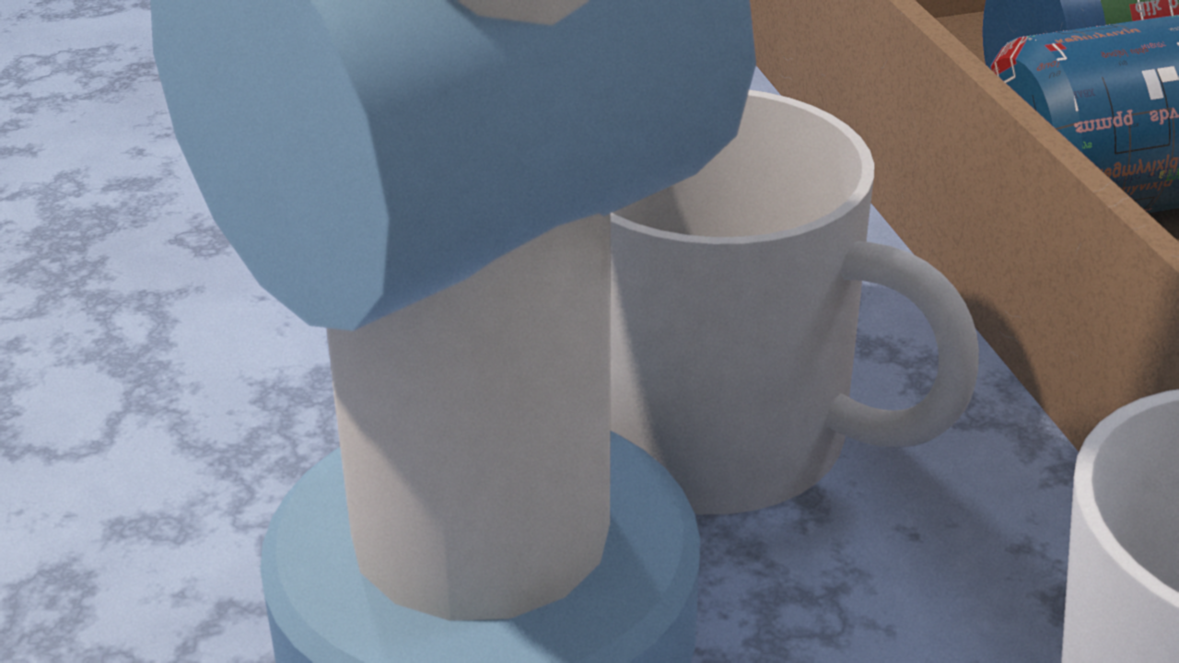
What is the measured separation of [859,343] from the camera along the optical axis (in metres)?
0.503

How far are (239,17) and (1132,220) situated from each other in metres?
0.244

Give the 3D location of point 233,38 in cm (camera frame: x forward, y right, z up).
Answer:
(28.6, -6.2, 5.1)

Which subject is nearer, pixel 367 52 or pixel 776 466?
pixel 367 52

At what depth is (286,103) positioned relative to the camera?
28.0 cm

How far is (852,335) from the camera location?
435 mm

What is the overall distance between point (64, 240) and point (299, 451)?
14.8 centimetres

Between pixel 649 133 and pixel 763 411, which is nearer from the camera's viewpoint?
pixel 649 133

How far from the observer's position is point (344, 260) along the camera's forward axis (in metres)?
0.286

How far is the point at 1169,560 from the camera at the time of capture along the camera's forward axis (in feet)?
1.122

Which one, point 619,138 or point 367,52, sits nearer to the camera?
point 367,52

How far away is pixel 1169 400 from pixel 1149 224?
10.8cm

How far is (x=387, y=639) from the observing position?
35.5 centimetres

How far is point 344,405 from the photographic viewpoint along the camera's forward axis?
1.125 feet

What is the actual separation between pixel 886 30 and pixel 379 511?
0.271 metres

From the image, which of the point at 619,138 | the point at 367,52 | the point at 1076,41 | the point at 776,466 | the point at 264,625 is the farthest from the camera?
the point at 1076,41

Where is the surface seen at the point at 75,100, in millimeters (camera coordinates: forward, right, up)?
(637, -200, 90)

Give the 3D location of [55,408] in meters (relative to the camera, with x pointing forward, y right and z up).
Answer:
(0.479, -0.156, -0.023)

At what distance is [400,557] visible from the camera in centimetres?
35.5

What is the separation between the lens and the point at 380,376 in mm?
326

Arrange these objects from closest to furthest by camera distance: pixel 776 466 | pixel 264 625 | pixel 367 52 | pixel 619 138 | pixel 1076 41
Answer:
1. pixel 367 52
2. pixel 619 138
3. pixel 264 625
4. pixel 776 466
5. pixel 1076 41

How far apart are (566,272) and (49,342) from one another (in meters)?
0.250

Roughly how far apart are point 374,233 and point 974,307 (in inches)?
11.09
